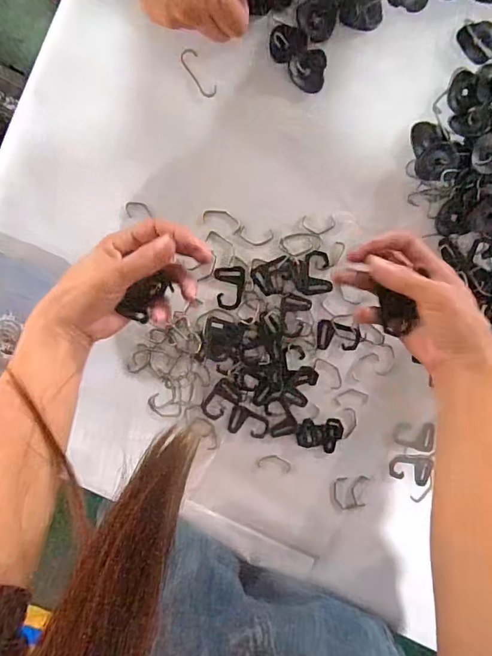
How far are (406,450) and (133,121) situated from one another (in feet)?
1.376

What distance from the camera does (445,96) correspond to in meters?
0.410

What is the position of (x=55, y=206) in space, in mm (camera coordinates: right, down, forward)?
(-176, -113, 407)

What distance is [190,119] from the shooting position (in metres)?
0.415

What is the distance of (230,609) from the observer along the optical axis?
1.235 feet

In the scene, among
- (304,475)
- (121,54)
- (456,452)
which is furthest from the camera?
(304,475)

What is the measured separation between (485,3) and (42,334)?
47.2 cm

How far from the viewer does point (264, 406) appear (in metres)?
0.452

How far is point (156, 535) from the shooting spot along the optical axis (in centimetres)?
33.1

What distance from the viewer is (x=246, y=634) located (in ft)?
1.153

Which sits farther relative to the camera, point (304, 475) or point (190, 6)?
point (304, 475)

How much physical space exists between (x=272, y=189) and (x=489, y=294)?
0.760ft

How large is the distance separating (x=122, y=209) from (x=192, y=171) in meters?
0.077

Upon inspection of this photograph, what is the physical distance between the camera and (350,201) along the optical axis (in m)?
0.425

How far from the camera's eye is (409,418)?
0.452 metres

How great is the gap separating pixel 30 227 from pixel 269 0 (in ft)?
0.976

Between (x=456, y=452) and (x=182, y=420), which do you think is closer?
(x=456, y=452)

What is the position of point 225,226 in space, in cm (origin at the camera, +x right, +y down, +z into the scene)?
(-2.0, -9.9, 42.9)

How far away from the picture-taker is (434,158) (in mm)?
411

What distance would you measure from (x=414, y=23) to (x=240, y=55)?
160mm

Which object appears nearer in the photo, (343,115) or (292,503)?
(343,115)

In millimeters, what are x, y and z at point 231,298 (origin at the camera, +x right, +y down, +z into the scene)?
(-14, -29, 436)

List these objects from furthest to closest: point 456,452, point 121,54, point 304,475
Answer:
point 304,475 > point 121,54 > point 456,452
